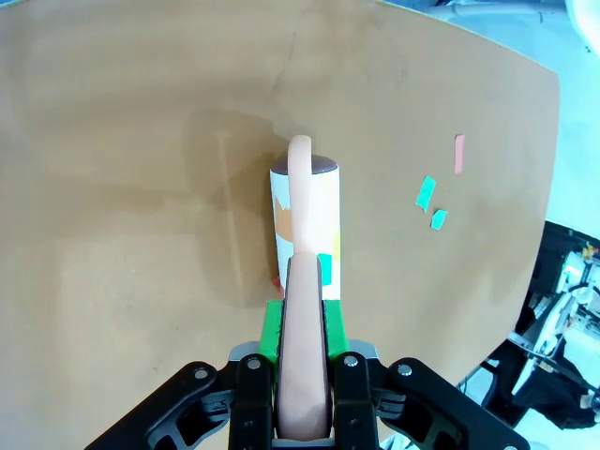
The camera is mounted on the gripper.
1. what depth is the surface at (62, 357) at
17.2 centimetres
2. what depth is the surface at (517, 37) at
89.8 centimetres
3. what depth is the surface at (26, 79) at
12.1 centimetres
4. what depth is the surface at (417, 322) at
37.9 centimetres
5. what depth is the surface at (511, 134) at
38.4 centimetres
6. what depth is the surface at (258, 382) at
9.5 centimetres
